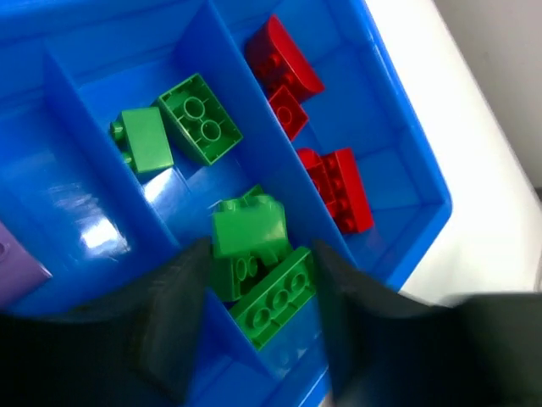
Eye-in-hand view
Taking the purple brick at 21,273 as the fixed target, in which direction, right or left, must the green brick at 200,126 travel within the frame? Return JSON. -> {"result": "left"}
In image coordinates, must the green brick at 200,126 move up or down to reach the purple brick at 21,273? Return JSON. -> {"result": "down"}
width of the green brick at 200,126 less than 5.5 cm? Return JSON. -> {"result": true}
